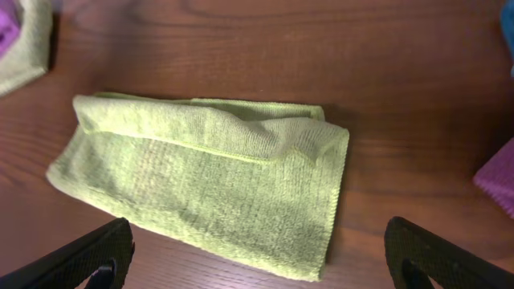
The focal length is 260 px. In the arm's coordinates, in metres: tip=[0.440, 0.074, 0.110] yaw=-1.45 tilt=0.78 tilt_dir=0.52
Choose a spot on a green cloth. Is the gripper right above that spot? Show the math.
Green cloth: pixel (217, 169)
Going straight down, the gripper lands at: (308, 227)
Offset right in the image ≈ -0.080 m
Offset up in the image ≈ 0.049 m
Image right, in the arm's axes = (cos(yaw), sin(yaw)) = (cos(-1.45), sin(-1.45)) = (0.121, -0.993)
Image up, in the arm's axes = (-sin(yaw), cos(yaw)) = (0.993, 0.121)
Move = offset right × image right + offset up × image up = -0.080 × (0.121, -0.993) + 0.049 × (0.993, 0.121) = (0.039, 0.085) m
Target = tip + move = (0.440, 0.074) + (0.039, 0.085) = (0.479, 0.159) m
Distance to move = √(0.039² + 0.085²) = 0.094 m
Lined up (within 0.02 m)? 0.094 ≥ 0.02, so no
